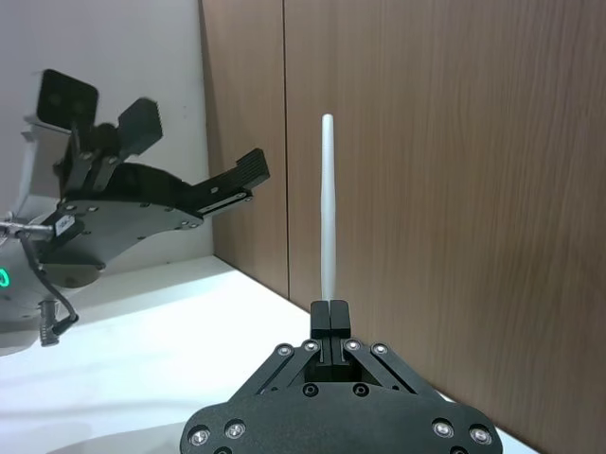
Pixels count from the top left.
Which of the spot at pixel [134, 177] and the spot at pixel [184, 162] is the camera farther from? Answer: The farther one is the spot at pixel [184, 162].
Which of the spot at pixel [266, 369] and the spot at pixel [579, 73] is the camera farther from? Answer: The farther one is the spot at pixel [579, 73].
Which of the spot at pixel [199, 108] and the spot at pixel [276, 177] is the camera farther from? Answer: The farther one is the spot at pixel [199, 108].
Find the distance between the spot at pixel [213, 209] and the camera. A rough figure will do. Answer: Somewhere near 243 mm.
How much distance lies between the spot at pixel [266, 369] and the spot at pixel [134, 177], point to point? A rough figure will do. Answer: My estimate is 137 mm.
